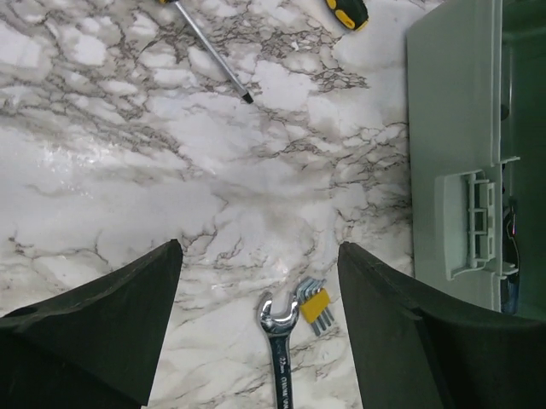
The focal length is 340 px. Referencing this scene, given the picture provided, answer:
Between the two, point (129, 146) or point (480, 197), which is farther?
point (480, 197)

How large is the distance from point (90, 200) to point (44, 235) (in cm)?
4.0

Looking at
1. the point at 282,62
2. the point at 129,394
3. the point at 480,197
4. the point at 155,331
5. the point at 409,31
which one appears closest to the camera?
the point at 129,394

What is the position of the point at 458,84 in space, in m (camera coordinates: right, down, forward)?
(0.162, -0.110, 0.293)

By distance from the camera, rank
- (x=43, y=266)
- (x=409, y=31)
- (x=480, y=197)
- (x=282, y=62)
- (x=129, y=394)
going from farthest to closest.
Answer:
1. (x=409, y=31)
2. (x=282, y=62)
3. (x=480, y=197)
4. (x=43, y=266)
5. (x=129, y=394)

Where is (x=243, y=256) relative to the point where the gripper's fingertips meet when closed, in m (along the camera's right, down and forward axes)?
(-0.023, 0.026, 0.159)

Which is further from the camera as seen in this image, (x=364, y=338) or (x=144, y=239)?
(x=144, y=239)

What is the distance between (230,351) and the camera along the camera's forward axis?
31.2 cm

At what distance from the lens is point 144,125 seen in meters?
0.262

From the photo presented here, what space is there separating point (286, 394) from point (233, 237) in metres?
0.173

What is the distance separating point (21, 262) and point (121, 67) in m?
0.160

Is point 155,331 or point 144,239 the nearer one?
point 155,331

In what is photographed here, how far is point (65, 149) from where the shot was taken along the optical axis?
241 mm

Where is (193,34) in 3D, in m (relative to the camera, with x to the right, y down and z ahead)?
(-0.067, -0.142, 0.270)

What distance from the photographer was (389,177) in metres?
0.372

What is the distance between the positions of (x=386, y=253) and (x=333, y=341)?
0.373ft

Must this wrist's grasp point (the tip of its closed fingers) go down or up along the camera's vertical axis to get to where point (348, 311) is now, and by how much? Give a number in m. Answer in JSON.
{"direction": "down", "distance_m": 0.022}

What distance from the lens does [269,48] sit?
0.979ft

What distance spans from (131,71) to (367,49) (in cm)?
23.1

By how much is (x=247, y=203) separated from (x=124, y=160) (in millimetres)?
108

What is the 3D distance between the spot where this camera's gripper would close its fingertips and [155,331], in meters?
0.054

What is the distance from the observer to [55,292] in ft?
0.809

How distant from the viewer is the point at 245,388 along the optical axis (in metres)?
0.322

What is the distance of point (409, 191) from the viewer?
1.268 feet

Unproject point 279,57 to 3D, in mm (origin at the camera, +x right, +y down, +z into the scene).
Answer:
(4, -138, 304)

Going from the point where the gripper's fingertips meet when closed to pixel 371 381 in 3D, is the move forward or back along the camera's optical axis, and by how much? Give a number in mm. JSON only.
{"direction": "back", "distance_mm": 47}

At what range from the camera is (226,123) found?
0.947 feet
